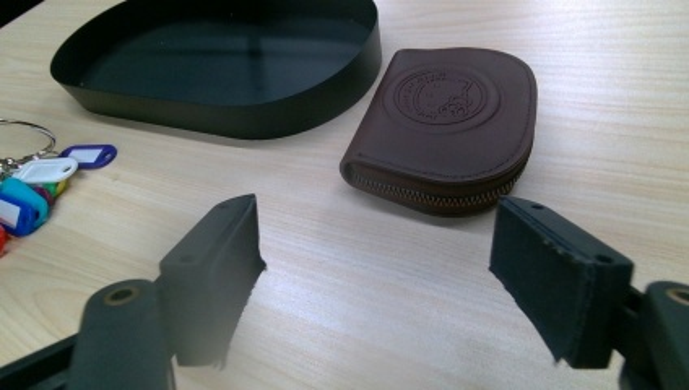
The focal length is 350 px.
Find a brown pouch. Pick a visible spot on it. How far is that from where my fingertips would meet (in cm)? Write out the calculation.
Where the fingertips would meet: pixel (371, 215), depth ≈ 11.2 cm
Brown pouch: pixel (446, 129), depth ≈ 17.2 cm
Forward = object depth - fingertip depth = 17.2 - 11.2 = 6.0 cm
Right of the fingertips ≈ 4.1 cm
Down from the fingertips ≈ -3.9 cm
Distance = sqrt(forward^2 + right^2 + down^2) = sqrt(6.0^2 + 4.1^2 + (-3.9)^2) = 8.2 cm
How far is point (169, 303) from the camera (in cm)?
6.6
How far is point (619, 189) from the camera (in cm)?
16.7
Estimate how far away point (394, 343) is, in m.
0.144
